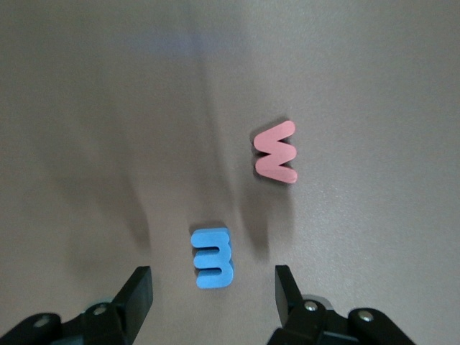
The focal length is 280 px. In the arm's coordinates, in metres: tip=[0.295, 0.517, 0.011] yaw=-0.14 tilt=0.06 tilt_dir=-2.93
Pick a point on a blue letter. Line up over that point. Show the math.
Blue letter: pixel (213, 257)
Spot straight below the gripper: (215, 266)
Gap right in the image ≈ -0.001 m
Gap up in the image ≈ 0.005 m
Image right, in the arm's axes = (cos(yaw), sin(yaw)) = (cos(-0.14), sin(-0.14)) = (0.990, -0.140)
Image up, in the arm's axes = (-sin(yaw), cos(yaw)) = (0.140, 0.990)
Move = gap right · image right + gap up · image up = -0.001 · (0.990, -0.140) + 0.005 · (0.140, 0.990) = (0.000, 0.005) m
Target = tip + move = (0.295, 0.517) + (0.000, 0.005) = (0.295, 0.522) m
Distance to move = √(0.000² + 0.005²) = 0.005 m
Lined up already (within 0.02 m)? 0.005 < 0.02, so yes
